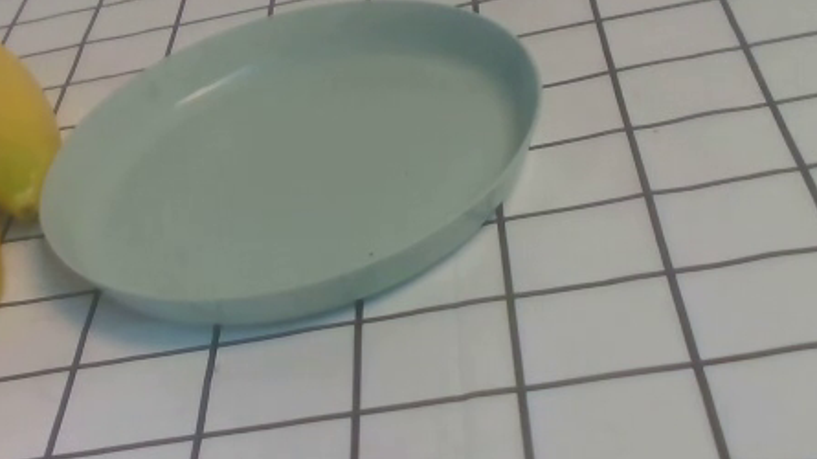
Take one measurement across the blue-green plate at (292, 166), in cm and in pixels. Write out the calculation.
Real size ≈ 18.9 cm
Edge pixels: (51, 246), (537, 84)
Size in pixels = √((537 - 51)² + (246 - 84)²) = 512 px
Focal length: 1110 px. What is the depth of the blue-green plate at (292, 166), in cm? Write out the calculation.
Depth = focal length · real size / size in pixels = 1110 · 18.9 / 512 = 41.0 cm
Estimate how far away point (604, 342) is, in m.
0.34
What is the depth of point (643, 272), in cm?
35.6
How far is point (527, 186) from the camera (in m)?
0.41
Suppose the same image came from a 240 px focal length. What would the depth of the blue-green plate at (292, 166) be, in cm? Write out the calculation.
Depth = focal length · real size / size in pixels = 240 · 18.9 / 512 = 8.9 cm
